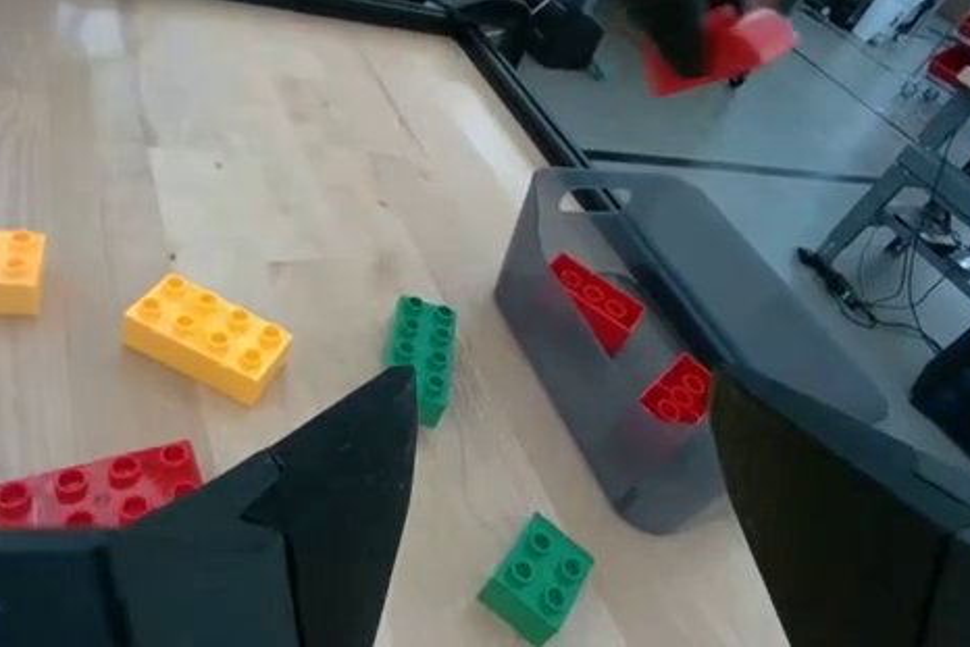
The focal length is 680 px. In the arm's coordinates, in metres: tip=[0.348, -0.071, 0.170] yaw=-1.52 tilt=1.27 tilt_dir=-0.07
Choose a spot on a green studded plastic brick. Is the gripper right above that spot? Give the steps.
Green studded plastic brick: at (531, 587)
Where the gripper would land: below the image
Offset right in the image: about 0.064 m
Offset up in the image: about 0.054 m
Image right, in the arm's axes = (cos(yaw), sin(yaw)) = (cos(-1.52), sin(-1.52)) = (0.051, -0.999)
Image up, in the arm's axes = (-sin(yaw), cos(yaw)) = (0.999, 0.051)
Move = offset right * image right + offset up * image up = 0.064 * (0.051, -0.999) + 0.054 * (0.999, 0.051) = (0.057, -0.061) m
Goal = tip + move = (0.348, -0.071) + (0.057, -0.061) = (0.405, -0.132) m
Distance to move = sqrt(0.057^2 + (-0.061)^2) = 0.083 m
Lined up (within 0.02 m)? 0.083 >= 0.02, so no
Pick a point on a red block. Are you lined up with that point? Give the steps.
Red block: at (98, 494)
Where the gripper would land: below the image
Offset right in the image: about -0.095 m
Offset up in the image: about 0.056 m
Image right, in the arm's axes = (cos(yaw), sin(yaw)) = (cos(-1.52), sin(-1.52)) = (0.051, -0.999)
Image up, in the arm's axes = (-sin(yaw), cos(yaw)) = (0.999, 0.051)
Move = offset right * image right + offset up * image up = -0.095 * (0.051, -0.999) + 0.056 * (0.999, 0.051) = (0.051, 0.098) m
Goal = tip + move = (0.348, -0.071) + (0.051, 0.098) = (0.399, 0.027) m
Distance to move = sqrt(0.051^2 + 0.098^2) = 0.110 m
Lined up (within 0.02 m)? 0.110 >= 0.02, so no
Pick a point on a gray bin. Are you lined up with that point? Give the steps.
Gray bin: at (667, 240)
Where the gripper would land: below the image
Offset right in the image: about 0.157 m
Offset up in the image: about 0.287 m
Image right, in the arm's axes = (cos(yaw), sin(yaw)) = (cos(-1.52), sin(-1.52)) = (0.051, -0.999)
Image up, in the arm's axes = (-sin(yaw), cos(yaw)) = (0.999, 0.051)
Move = offset right * image right + offset up * image up = 0.157 * (0.051, -0.999) + 0.287 * (0.999, 0.051) = (0.295, -0.142) m
Goal = tip + move = (0.348, -0.071) + (0.295, -0.142) = (0.643, -0.213) m
Distance to move = sqrt(0.295^2 + (-0.142)^2) = 0.327 m
Lined up (within 0.02 m)? 0.327 >= 0.02, so no
